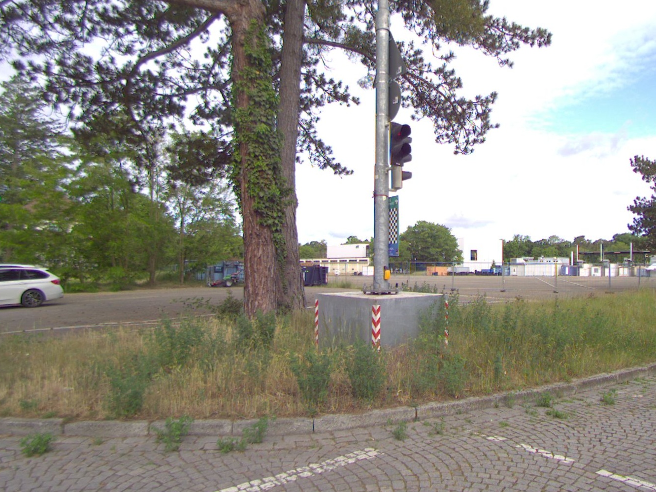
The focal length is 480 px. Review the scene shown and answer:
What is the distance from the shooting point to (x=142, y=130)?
14.9 m

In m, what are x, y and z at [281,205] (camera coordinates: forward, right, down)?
(10.48, -0.94, -0.82)

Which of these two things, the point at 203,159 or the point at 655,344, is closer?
the point at 655,344

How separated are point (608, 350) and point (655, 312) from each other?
5.80 m

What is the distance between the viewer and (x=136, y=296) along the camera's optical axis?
20.9 metres

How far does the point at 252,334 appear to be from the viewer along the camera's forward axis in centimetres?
689

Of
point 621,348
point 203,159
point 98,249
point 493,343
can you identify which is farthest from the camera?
point 98,249

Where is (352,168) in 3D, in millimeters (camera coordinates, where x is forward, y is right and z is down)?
(16866, 863, -2569)

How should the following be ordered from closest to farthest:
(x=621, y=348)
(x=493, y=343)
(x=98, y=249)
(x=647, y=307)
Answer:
1. (x=493, y=343)
2. (x=621, y=348)
3. (x=647, y=307)
4. (x=98, y=249)

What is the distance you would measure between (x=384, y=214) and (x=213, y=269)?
2900 cm

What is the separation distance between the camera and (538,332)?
6879 mm

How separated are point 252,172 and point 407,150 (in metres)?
3.32

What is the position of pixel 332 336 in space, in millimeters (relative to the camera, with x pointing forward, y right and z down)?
(6461, 73, 1154)

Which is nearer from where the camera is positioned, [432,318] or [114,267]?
[432,318]

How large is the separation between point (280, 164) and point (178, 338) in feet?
19.1

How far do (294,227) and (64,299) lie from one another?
13.9m

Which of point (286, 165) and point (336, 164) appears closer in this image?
point (286, 165)

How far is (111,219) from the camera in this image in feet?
88.2

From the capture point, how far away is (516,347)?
6496 mm

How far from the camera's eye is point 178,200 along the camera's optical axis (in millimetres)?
31953

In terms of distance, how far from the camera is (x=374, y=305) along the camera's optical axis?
614 centimetres

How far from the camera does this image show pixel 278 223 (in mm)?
10656

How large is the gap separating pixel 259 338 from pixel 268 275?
8.53 ft
